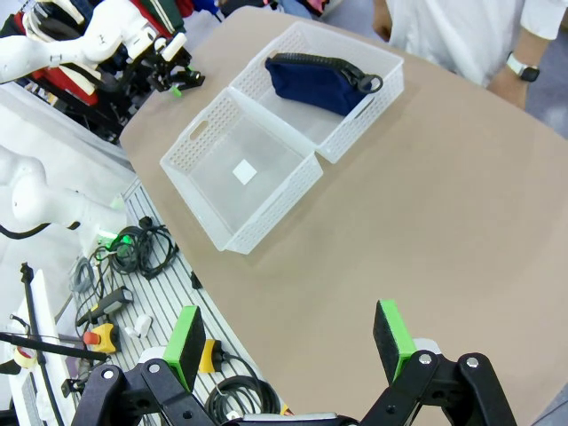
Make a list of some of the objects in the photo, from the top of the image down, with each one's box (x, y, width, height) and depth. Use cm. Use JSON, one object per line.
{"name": "white plastic basket", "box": [231, 22, 173, 141], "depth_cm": 46.7}
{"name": "wristwatch", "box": [507, 52, 33, 31], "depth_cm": 43.8}
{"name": "navy blue pouch", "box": [264, 53, 119, 63], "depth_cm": 50.6}
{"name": "white plastic basket", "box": [161, 89, 162, 165], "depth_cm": 62.8}
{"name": "white square sticker", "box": [233, 160, 24, 25], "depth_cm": 61.8}

